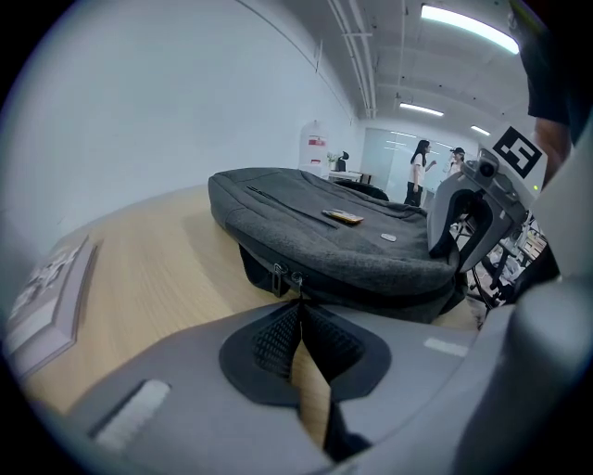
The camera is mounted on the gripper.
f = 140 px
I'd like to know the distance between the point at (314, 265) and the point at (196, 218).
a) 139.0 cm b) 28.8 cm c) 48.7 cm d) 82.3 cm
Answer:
b
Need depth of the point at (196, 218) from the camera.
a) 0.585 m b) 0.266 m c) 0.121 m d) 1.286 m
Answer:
b
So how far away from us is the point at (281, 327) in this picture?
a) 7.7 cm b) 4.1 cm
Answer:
a
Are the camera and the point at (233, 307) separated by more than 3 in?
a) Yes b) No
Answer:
a
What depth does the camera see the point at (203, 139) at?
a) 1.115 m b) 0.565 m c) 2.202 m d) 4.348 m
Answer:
b
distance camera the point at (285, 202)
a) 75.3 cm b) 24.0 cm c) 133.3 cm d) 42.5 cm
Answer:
b
